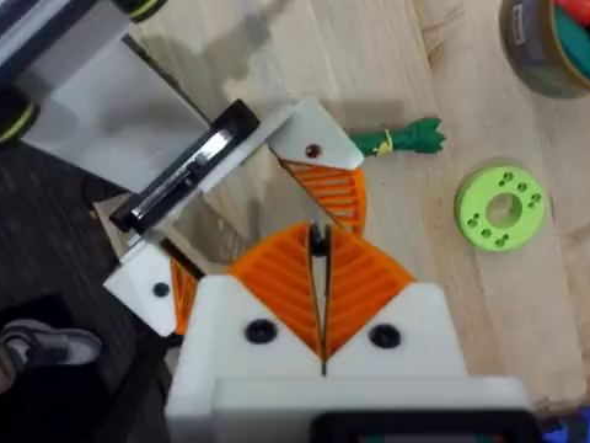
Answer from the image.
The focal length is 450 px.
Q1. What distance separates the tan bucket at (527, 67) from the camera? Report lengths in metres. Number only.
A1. 0.400

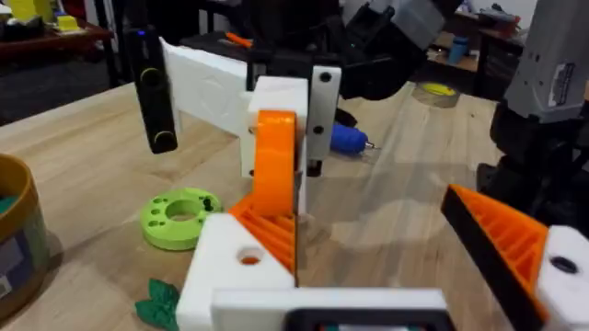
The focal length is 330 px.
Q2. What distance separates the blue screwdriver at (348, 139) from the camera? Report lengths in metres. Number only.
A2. 0.532

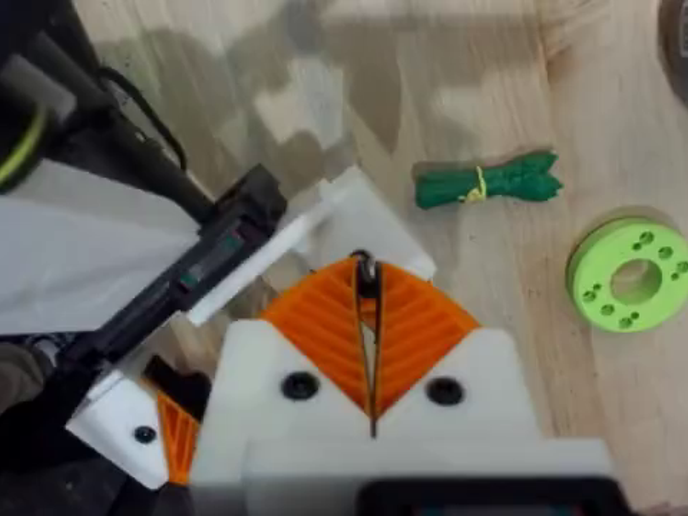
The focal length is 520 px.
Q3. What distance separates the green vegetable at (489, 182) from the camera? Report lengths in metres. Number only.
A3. 0.355

